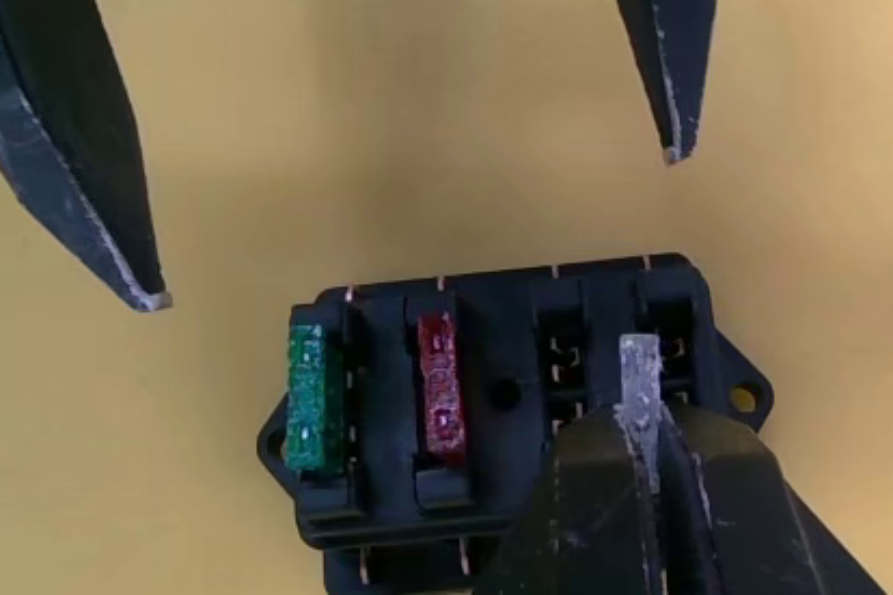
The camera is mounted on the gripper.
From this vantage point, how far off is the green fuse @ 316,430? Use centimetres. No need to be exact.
12 cm
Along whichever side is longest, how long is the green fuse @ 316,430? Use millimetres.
21 mm
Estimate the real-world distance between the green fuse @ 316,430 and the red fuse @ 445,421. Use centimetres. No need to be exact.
2 cm
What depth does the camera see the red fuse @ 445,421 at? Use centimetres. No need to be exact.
12 cm
